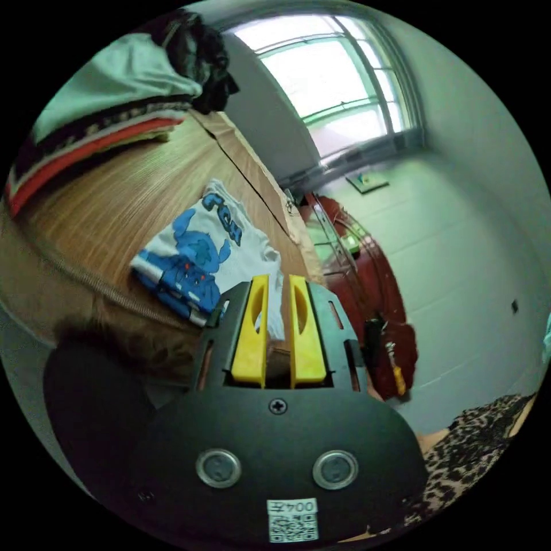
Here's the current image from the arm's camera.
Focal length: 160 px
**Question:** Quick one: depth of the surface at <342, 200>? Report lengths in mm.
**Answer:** 2152

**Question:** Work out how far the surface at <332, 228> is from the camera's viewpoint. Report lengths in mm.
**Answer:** 1735

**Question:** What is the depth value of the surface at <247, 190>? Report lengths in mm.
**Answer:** 734

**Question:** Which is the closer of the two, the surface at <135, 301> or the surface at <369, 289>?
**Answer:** surface at <135, 301>

